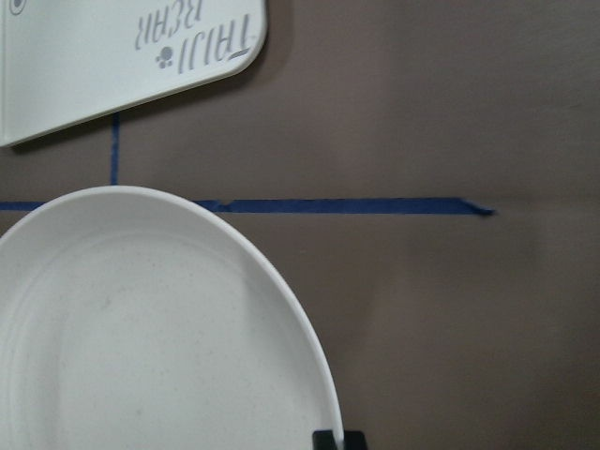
What's the distance from my viewpoint to the plate at pixel (141, 337)? Measure in centimetres. 20.4 centimeters
What's the depth to pixel (582, 286)? Measure in centimetres. 21.9 centimeters
Please tell me the depth of pixel (85, 279) as seen from the camera. Measure in centimetres. 20.9 centimeters
Work out how far pixel (583, 227) is from the camera's viewpoint. Measure in centimetres. 22.0 centimeters
